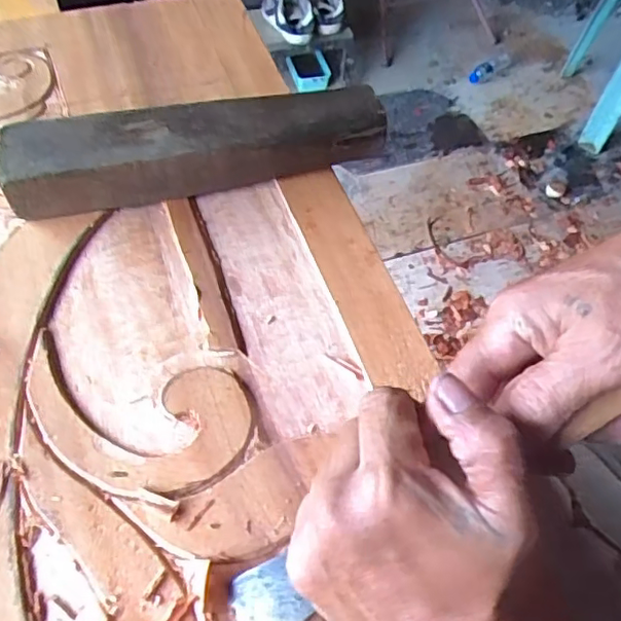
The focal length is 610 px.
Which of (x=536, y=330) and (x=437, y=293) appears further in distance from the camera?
(x=437, y=293)

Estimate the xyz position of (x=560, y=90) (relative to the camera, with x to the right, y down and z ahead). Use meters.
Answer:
(0.861, -0.755, 2.066)

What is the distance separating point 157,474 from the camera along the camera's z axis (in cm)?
33.1

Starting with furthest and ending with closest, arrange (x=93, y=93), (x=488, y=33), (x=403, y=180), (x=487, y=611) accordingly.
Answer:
(x=488, y=33)
(x=403, y=180)
(x=93, y=93)
(x=487, y=611)

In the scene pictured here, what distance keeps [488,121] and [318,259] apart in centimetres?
172.3

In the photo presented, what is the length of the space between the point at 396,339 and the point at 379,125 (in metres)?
0.161

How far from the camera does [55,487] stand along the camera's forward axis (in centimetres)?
32.3

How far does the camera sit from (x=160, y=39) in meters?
0.531

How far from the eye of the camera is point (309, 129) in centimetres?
42.4

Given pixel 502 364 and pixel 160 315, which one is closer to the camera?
pixel 502 364

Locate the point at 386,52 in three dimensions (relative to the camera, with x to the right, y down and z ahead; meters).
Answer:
(0.251, -0.855, 2.000)

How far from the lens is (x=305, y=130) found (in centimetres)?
42.3

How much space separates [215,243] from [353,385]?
140 millimetres

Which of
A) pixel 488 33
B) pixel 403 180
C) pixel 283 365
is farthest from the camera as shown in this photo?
pixel 488 33

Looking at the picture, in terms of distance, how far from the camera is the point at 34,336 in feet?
1.214

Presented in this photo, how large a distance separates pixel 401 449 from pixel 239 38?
428 millimetres

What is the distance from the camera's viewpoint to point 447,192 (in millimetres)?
1741

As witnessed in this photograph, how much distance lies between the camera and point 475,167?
181.1 centimetres

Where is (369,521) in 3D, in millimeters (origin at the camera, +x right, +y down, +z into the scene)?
(23, 82, 239)

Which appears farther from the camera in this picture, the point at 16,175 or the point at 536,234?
the point at 536,234

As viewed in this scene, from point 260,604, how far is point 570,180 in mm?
1793

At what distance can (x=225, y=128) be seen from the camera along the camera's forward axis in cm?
41.9

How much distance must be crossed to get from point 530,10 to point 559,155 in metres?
0.784
